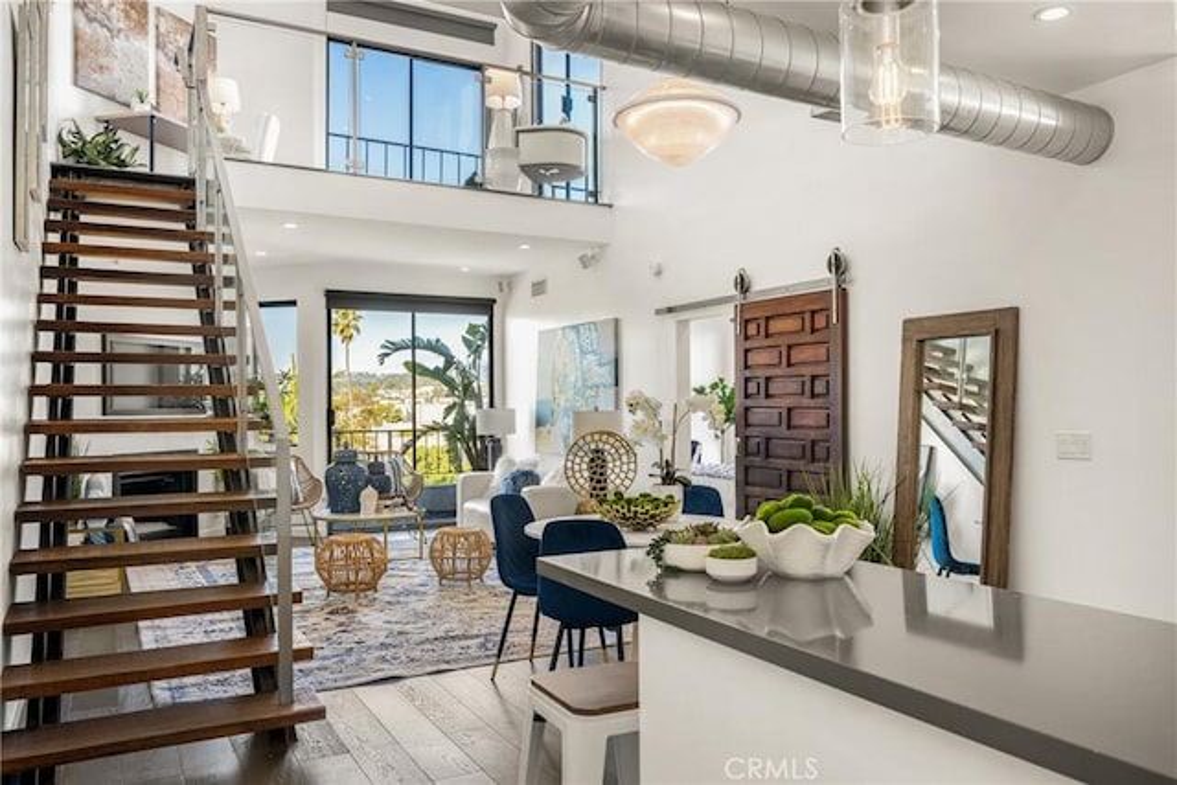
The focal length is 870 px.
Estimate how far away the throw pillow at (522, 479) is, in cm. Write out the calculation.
Endpoints: (499, 492), (538, 473)
True size ≈ 37.4 cm
Size in the image = sqrt((538 - 499)^2 + (492 - 473)^2) = 43 px
Depth = focal length * true size / size in the image = 870 * 37.4 / 43 = 756.7 cm
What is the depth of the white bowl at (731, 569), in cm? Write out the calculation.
Endpoints: (704, 569), (757, 570)
True size ≈ 11.5 cm
Size in the image = sqrt((757 - 704)^2 + (570 - 569)^2) = 53 px
Depth = focal length * true size / size in the image = 870 * 11.5 / 53 = 188.8 cm
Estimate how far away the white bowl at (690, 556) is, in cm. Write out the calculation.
Endpoints: (662, 553), (708, 555)
True size ≈ 10.5 cm
Size in the image = sqrt((708 - 662)^2 + (555 - 553)^2) = 46 px
Depth = focal length * true size / size in the image = 870 * 10.5 / 46 = 198.6 cm
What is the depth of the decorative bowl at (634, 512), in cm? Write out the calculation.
Endpoints: (598, 507), (679, 507)
True size ≈ 36.0 cm
Size in the image = 679 - 598 = 81 px
Depth = focal length * true size / size in the image = 870 * 36.0 / 81 = 386.7 cm
